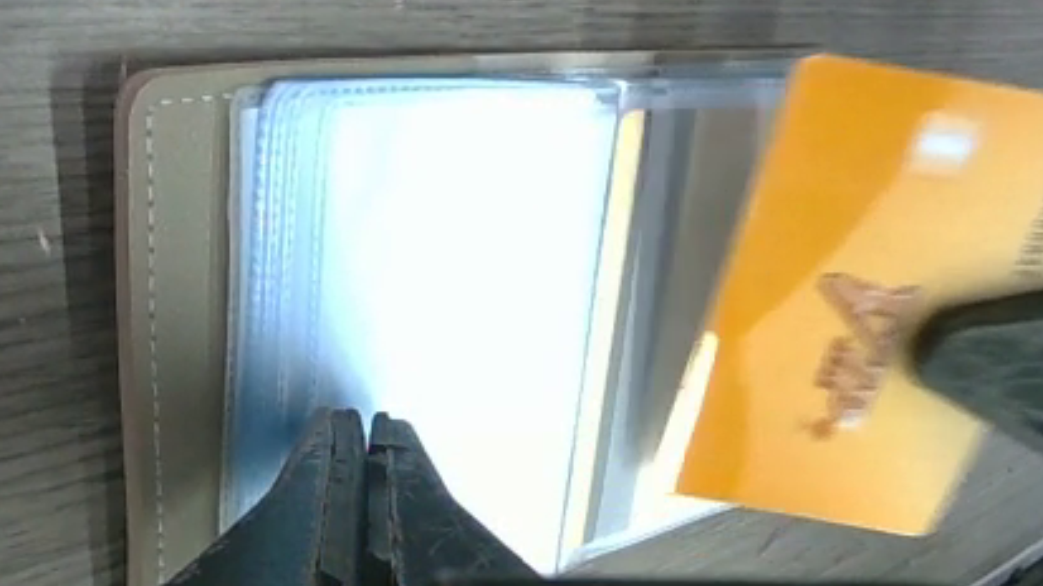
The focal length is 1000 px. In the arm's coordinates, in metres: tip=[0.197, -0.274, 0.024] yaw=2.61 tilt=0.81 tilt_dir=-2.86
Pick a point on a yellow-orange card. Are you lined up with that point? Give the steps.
Yellow-orange card: pixel (912, 190)
Going straight down, the gripper lands at: (319, 411)
Error right in the picture ≈ 0.083 m
Error up in the picture ≈ 0.034 m
Picture right, in the arm's axes = (cos(yaw), sin(yaw)) = (cos(2.61), sin(2.61)) = (-0.862, 0.507)
Picture up, in the arm's axes = (-sin(yaw), cos(yaw)) = (-0.507, -0.862)
Move = error right × picture right + error up × picture up = 0.083 × (-0.862, 0.507) + 0.034 × (-0.507, -0.862) = (-0.089, 0.013) m
Target = tip + move = (0.197, -0.274) + (-0.089, 0.013) = (0.108, -0.261) m
Distance to move = √((-0.089)² + 0.013²) = 0.090 m
Lined up (within 0.02 m)? 0.090 ≥ 0.02, so no
